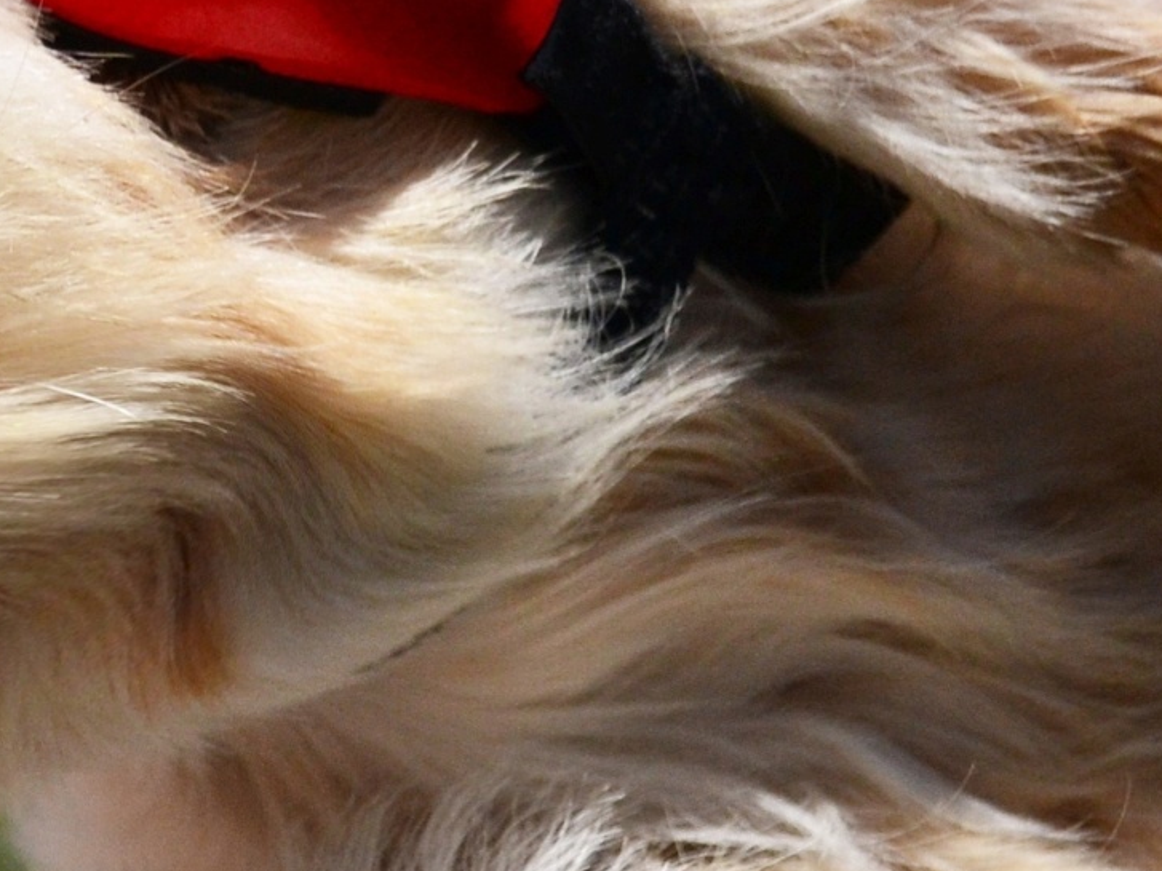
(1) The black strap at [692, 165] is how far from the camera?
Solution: ~50.3 cm
